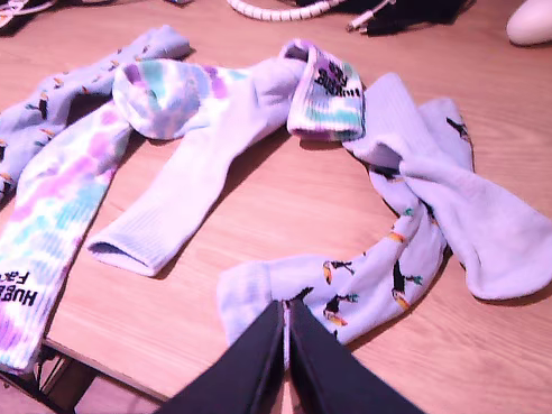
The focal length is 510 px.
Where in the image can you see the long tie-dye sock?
(52,233)

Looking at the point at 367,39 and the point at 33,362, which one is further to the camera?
the point at 367,39

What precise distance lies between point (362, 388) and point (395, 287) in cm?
23.2

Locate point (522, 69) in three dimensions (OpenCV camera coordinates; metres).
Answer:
(0.218, -0.122, 0.452)

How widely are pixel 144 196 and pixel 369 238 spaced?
0.188 meters

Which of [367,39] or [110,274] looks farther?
[367,39]

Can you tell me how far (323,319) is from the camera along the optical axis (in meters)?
0.309

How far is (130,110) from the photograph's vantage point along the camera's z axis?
44.9 centimetres

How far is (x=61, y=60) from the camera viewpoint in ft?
1.987

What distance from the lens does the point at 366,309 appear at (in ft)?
1.004

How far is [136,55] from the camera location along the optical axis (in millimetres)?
548

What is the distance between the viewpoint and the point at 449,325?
0.307 meters

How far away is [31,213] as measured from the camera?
418 mm

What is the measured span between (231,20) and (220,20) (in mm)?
15

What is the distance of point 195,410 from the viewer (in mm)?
80

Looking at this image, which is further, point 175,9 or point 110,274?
point 175,9

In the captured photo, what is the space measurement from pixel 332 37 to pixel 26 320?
39.5cm

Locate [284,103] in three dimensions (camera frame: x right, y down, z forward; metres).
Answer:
(0.007, -0.089, 0.437)
